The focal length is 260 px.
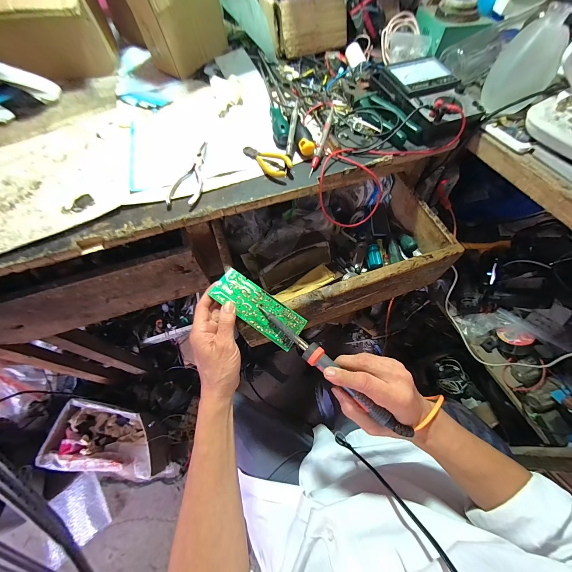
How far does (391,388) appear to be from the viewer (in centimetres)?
28.5

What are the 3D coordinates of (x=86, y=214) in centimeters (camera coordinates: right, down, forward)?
(-29.7, -10.6, 38.5)

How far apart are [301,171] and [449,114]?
255 mm

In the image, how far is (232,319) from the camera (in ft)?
1.166

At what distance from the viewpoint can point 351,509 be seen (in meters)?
0.324

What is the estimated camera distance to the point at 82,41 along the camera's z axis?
517mm

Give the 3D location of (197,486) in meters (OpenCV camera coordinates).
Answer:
(-0.100, 0.228, 0.294)

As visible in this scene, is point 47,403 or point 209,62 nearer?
point 209,62

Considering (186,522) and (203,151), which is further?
(203,151)

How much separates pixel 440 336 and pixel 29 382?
1.414 metres

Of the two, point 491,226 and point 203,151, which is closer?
point 203,151

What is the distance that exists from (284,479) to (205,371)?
0.275 m

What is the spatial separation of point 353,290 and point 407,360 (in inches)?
27.96

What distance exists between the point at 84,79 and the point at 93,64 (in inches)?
1.66

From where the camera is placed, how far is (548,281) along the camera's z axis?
2.034 feet

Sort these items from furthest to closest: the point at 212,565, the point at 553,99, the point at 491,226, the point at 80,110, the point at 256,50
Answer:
the point at 491,226, the point at 256,50, the point at 80,110, the point at 553,99, the point at 212,565

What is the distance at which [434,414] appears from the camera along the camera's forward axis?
0.325 metres

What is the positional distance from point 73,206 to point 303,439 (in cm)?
57.8

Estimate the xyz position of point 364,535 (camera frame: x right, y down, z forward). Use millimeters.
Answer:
(89, 285, 295)

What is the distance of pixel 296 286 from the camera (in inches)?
20.04

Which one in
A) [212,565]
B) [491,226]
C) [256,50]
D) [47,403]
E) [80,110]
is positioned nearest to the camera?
[212,565]

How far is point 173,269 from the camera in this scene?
0.468m

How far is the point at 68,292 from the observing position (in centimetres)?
42.5
